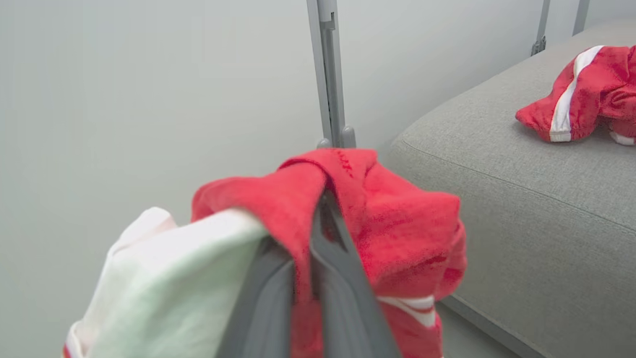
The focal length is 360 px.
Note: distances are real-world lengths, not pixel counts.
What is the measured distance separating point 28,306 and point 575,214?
2.500 ft

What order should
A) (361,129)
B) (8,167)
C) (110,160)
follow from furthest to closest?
(361,129) > (110,160) > (8,167)

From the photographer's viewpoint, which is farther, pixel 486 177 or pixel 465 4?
pixel 465 4

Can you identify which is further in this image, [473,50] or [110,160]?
[473,50]

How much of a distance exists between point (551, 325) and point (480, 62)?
99.1cm

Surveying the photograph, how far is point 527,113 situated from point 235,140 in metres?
0.484

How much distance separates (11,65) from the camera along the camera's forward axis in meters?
0.418

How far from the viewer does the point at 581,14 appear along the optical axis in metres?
1.322

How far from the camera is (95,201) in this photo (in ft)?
1.774

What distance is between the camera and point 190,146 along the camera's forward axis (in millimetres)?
616

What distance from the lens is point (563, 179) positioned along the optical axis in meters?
0.416

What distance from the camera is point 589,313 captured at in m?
0.394

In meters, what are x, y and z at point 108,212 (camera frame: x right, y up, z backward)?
(-0.337, -0.053, -0.560)

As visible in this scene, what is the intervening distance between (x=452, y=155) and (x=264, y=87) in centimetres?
36.6

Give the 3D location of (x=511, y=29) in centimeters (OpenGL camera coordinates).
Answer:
(69.8, 54.1, -125.8)

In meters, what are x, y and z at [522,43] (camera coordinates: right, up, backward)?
(0.793, 0.529, -1.354)

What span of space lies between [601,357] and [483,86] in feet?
1.603

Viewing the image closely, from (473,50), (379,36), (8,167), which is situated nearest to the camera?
(8,167)

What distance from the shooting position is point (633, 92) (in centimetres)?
39.4

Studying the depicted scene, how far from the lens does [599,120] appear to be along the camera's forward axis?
0.447 meters

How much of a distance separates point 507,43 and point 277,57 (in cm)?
101.1

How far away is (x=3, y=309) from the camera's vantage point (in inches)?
19.84

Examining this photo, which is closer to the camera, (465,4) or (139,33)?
(139,33)
